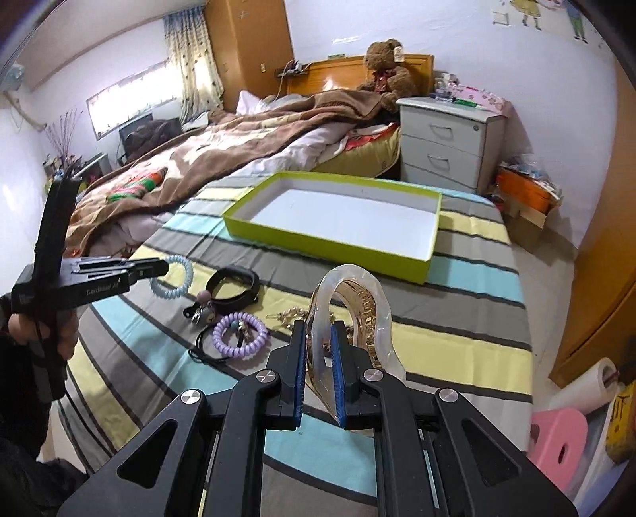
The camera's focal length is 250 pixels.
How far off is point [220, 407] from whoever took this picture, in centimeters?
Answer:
6
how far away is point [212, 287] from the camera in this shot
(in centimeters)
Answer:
26
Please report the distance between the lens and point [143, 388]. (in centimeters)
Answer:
18
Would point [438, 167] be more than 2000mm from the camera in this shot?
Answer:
No
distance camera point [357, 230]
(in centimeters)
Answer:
31
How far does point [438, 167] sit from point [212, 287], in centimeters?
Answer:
97
